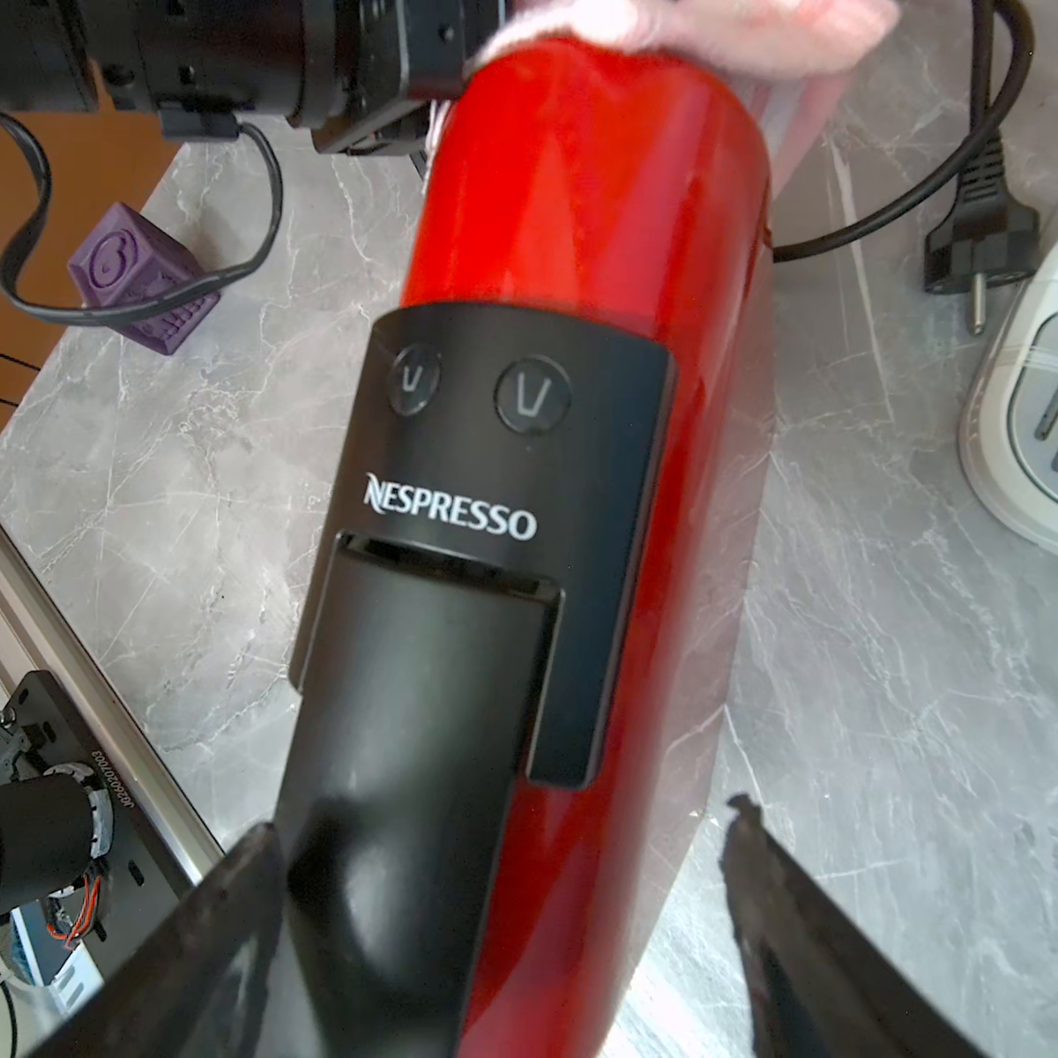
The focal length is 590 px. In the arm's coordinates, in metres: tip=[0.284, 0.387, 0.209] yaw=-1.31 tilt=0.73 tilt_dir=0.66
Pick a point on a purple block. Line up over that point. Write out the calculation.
Purple block: at (129, 262)
Going straight down, the gripper lands at: (510, 855)
Offset right in the picture ≈ -0.297 m
Offset up in the picture ≈ 0.246 m
Picture right, in the arm's axes = (cos(yaw), sin(yaw)) = (cos(-1.31), sin(-1.31)) = (0.258, -0.966)
Picture up, in the arm's axes = (-sin(yaw), cos(yaw)) = (0.966, 0.258)
Move = offset right * picture right + offset up * picture up = -0.297 * (0.258, -0.966) + 0.246 * (0.966, 0.258) = (0.161, 0.350) m
New position = tip + move = (0.284, 0.387) + (0.161, 0.350) = (0.445, 0.737) m
Distance to move = sqrt(0.161^2 + 0.350^2) = 0.385 m
Lined up before moving (within 0.02 m)? 0.385 >= 0.02, so no
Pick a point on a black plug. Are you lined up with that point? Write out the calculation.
Black plug: at (980, 248)
Going straight down, the gripper lands at: (510, 855)
Offset right in the picture ≈ 0.140 m
Offset up in the picture ≈ 0.176 m
Picture right, in the arm's axes = (cos(yaw), sin(yaw)) = (cos(-1.31), sin(-1.31)) = (0.258, -0.966)
Picture up, in the arm's axes = (-sin(yaw), cos(yaw)) = (0.966, 0.258)
Move = offset right * picture right + offset up * picture up = 0.140 * (0.258, -0.966) + 0.176 * (0.966, 0.258) = (0.206, -0.090) m
New position = tip + move = (0.284, 0.387) + (0.206, -0.090) = (0.490, 0.297) m
Distance to move = sqrt(0.206^2 + (-0.090)^2) = 0.225 m
Lined up (within 0.02 m)? 0.225 >= 0.02, so no
